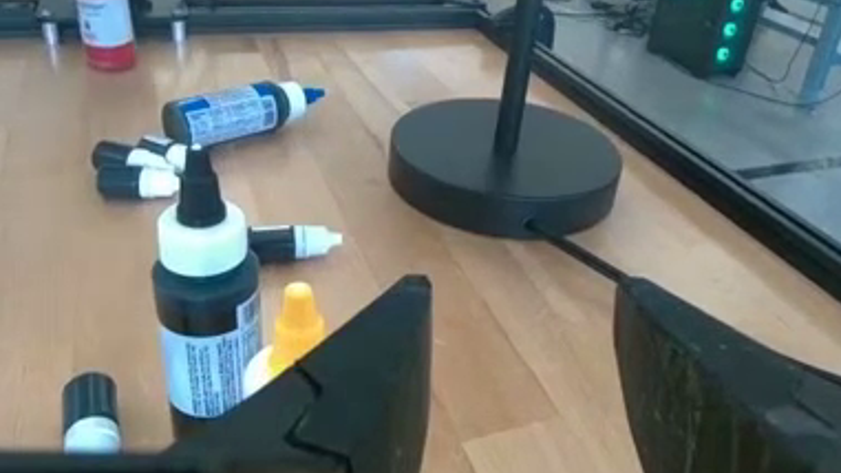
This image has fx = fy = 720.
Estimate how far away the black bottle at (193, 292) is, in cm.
22.2
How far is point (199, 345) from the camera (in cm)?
23.4
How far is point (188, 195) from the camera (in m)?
0.222
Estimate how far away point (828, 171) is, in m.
2.792
